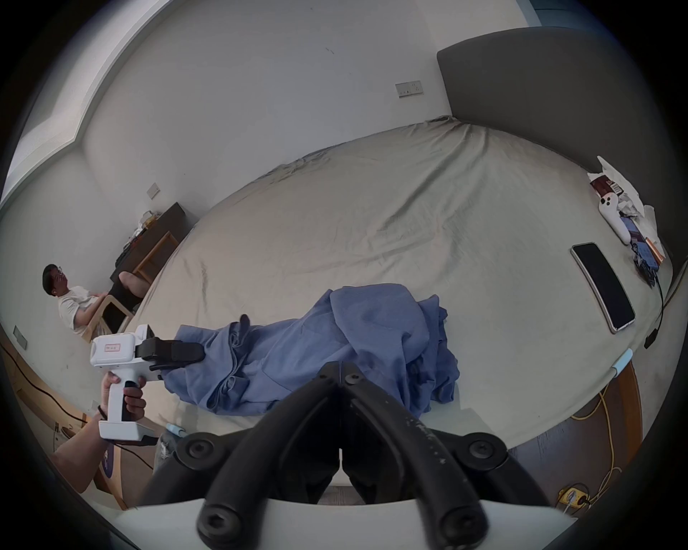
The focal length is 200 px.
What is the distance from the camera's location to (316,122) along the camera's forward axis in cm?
106.3

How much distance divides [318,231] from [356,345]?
337 millimetres

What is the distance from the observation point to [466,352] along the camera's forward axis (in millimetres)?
182

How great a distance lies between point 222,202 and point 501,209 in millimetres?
1648

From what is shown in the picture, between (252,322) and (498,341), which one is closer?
(498,341)

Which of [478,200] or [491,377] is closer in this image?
[491,377]

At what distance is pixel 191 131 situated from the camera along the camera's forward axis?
3.091 feet

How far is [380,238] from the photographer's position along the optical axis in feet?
1.152

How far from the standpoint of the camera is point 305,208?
0.563 metres

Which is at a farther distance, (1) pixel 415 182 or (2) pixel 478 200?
(1) pixel 415 182

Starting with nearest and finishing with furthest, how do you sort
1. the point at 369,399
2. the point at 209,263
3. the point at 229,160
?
the point at 369,399 → the point at 209,263 → the point at 229,160

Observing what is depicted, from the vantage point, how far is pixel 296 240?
0.450 m

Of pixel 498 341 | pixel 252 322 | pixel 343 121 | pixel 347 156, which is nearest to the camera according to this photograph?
pixel 498 341

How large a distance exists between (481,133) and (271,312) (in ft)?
3.390

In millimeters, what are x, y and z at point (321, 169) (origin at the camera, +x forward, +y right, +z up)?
(830, -99, 477)

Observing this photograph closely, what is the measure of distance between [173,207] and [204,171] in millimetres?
461

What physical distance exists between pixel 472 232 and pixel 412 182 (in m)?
0.240

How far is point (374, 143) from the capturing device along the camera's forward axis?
0.896 m

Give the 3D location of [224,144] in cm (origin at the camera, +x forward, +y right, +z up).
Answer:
(107.8, -84.8, 92.7)

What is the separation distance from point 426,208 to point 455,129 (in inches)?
31.53

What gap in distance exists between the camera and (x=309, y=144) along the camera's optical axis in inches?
46.08

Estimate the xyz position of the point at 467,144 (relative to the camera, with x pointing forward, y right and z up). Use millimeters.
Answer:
(548, 446, 475)

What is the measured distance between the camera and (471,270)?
0.243 metres
